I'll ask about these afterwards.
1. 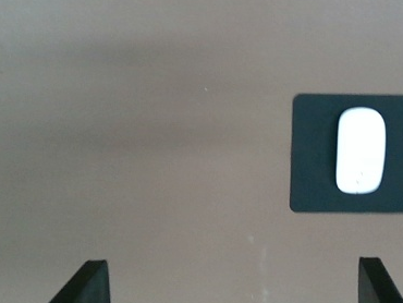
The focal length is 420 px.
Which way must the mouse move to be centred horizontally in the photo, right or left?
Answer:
left
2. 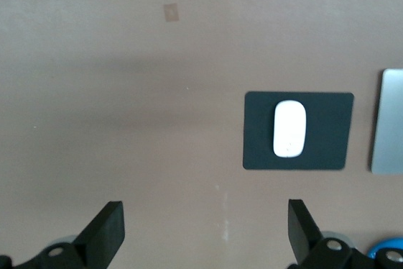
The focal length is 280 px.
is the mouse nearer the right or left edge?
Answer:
right
